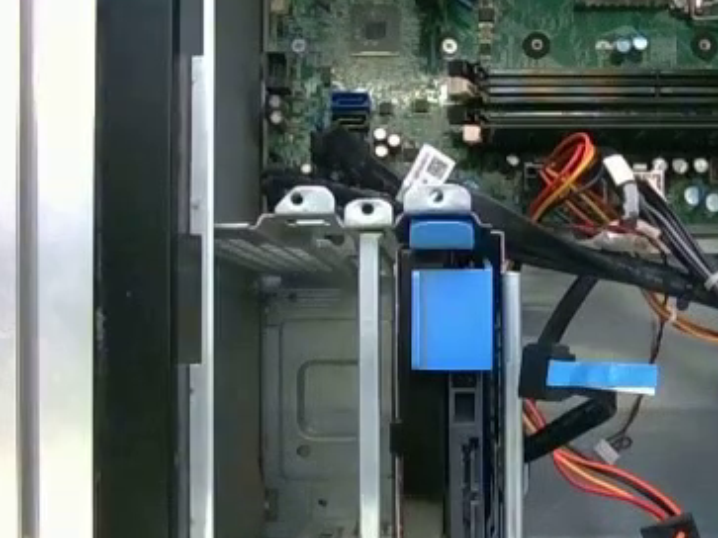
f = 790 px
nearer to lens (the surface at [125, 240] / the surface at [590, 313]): The surface at [125, 240]
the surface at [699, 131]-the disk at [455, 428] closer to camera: The disk at [455, 428]
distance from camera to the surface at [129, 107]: 0.197 m
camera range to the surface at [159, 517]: 0.188 m
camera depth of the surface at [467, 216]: 0.203 m
